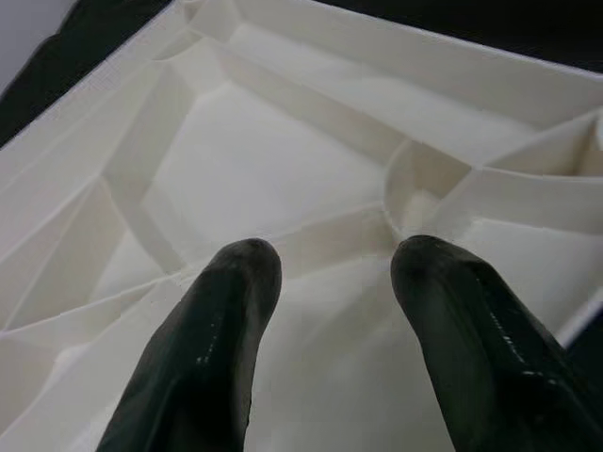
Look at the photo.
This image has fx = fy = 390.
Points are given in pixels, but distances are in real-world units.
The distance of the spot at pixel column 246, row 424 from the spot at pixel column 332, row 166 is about 122 mm.
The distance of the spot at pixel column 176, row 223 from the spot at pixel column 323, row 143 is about 83 mm.
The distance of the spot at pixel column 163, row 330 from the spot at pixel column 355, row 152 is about 124 mm.
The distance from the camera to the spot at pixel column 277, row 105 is 208 mm.
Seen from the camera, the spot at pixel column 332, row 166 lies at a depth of 171 mm.
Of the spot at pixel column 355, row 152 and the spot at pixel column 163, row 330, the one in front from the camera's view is the spot at pixel column 163, row 330.
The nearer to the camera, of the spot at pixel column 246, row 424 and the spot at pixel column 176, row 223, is the spot at pixel column 246, row 424.
